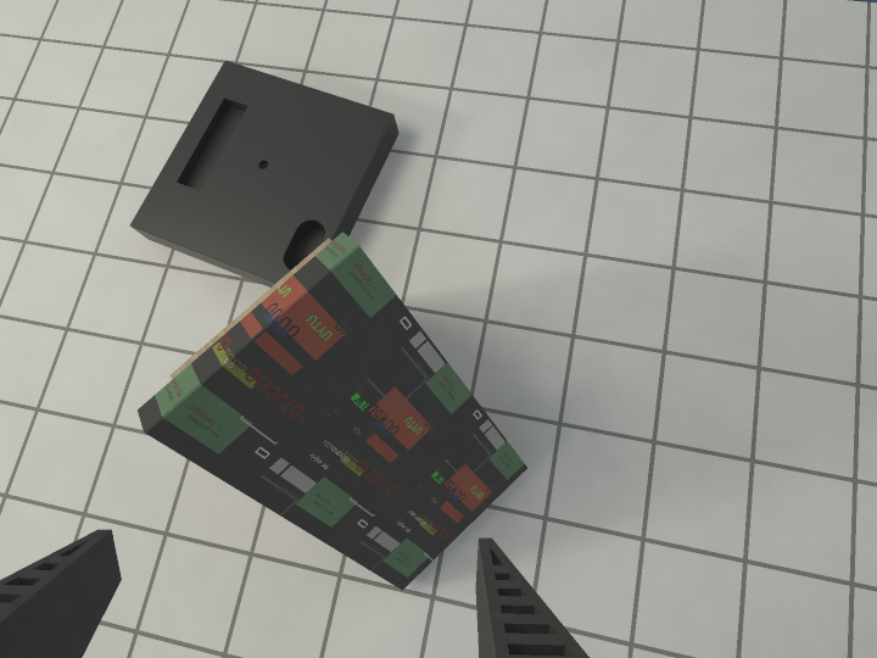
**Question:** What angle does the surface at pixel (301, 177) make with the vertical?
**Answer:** approximately 90°

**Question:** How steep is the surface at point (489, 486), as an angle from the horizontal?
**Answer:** approximately 58°

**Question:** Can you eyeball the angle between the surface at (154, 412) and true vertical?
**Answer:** approximately 58°

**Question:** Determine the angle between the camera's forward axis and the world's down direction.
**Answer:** approximately 16°

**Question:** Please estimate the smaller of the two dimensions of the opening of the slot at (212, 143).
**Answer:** approximately 1.9 centimeters

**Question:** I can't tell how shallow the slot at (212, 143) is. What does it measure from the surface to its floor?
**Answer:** approximately 0.9 centimeters

